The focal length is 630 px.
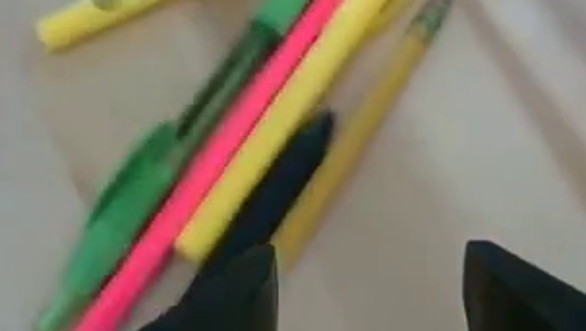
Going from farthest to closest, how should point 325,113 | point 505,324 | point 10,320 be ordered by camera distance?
1. point 325,113
2. point 10,320
3. point 505,324

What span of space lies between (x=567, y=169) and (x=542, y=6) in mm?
57

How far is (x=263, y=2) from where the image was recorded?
7.52 inches

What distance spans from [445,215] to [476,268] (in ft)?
0.231

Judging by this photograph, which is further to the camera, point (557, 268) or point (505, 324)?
point (557, 268)

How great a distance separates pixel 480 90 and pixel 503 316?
10.9cm

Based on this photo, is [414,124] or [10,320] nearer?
[10,320]

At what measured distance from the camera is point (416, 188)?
169mm

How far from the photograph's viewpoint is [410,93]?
18.0 cm

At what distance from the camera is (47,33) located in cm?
17.5

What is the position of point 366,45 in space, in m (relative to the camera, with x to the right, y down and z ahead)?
(0.022, -0.036, 0.185)

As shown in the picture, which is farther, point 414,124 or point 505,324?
point 414,124

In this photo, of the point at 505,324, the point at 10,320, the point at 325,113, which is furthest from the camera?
the point at 325,113

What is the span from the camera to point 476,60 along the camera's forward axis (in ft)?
0.613

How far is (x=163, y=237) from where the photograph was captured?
0.153 metres

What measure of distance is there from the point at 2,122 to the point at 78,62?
2.6 centimetres

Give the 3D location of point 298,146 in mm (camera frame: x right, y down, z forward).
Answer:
(2, -5, 165)

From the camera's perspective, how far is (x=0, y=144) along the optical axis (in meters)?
0.167

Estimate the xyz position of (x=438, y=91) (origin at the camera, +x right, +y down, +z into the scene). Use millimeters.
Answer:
(43, -21, 181)

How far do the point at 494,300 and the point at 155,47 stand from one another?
0.127 m

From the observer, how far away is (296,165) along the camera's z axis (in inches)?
6.41

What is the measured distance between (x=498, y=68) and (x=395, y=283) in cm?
7.4

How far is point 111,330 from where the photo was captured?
147mm
